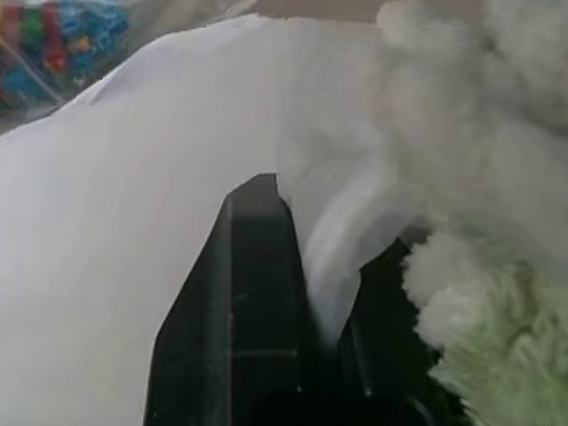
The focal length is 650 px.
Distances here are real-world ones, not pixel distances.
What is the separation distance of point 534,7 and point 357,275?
3.4 centimetres

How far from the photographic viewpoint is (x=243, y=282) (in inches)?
2.49

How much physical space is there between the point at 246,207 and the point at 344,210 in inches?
0.48

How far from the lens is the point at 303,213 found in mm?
70

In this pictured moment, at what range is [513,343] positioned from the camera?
59 mm

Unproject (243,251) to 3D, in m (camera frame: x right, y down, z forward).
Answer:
(-0.004, 0.004, 0.066)

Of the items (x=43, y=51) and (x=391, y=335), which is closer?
(x=391, y=335)

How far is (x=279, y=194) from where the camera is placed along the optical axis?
7.5cm

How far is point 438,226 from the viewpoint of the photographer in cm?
6.4

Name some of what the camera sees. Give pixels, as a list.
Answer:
- thin white drawstring bag [88,306]

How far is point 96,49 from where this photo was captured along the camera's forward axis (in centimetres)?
27.5

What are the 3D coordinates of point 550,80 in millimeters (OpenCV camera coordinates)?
(26, -13, 64)

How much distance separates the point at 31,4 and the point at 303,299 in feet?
0.808

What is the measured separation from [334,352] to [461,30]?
3.7 cm

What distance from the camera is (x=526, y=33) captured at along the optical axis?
6.6 centimetres

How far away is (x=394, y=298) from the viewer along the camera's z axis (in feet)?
0.203
